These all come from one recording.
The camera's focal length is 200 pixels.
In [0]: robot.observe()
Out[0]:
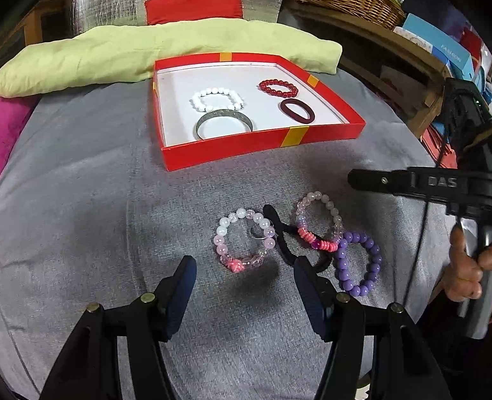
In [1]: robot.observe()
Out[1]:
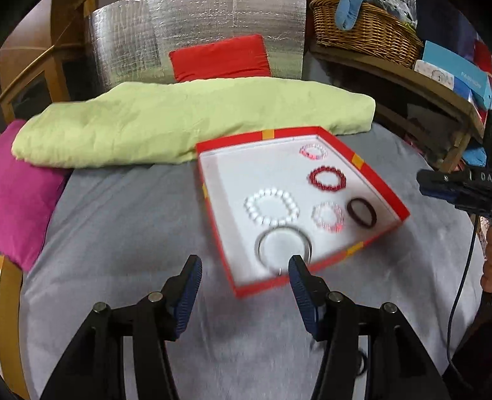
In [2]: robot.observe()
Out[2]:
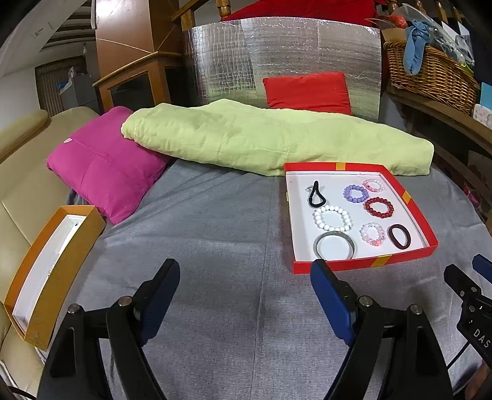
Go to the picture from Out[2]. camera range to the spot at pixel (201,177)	48.3 cm
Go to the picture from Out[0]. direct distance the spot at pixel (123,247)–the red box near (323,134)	23.7 cm
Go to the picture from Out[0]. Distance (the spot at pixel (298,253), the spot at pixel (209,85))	26.8 cm
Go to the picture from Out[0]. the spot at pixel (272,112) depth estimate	23.9 cm
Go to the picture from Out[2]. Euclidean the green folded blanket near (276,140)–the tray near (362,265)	32.2 cm
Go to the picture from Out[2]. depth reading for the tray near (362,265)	23.0 cm
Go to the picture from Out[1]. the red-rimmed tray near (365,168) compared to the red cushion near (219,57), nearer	The red-rimmed tray
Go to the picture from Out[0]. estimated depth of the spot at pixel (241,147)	18.5 cm
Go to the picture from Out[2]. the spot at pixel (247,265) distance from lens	27.5 cm
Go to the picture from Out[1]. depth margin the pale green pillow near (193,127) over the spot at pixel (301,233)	9.3 cm
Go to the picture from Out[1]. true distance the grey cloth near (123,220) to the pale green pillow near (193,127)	19.7 cm
